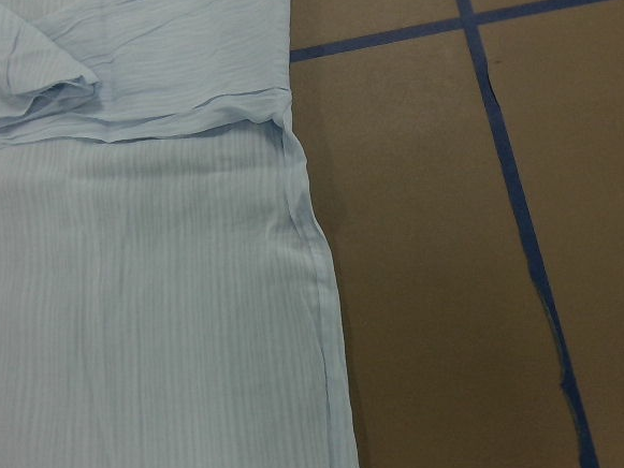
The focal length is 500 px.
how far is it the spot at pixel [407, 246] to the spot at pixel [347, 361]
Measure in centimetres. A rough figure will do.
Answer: about 8 cm
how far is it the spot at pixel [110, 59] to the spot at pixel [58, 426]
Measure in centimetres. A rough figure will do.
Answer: about 27 cm
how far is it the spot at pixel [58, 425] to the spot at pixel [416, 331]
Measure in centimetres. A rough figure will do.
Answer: about 23 cm
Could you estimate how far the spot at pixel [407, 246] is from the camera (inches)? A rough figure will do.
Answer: about 13 in
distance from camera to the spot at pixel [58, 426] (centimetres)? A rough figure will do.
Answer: about 31 cm
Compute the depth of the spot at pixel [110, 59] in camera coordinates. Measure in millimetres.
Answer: about 388 mm
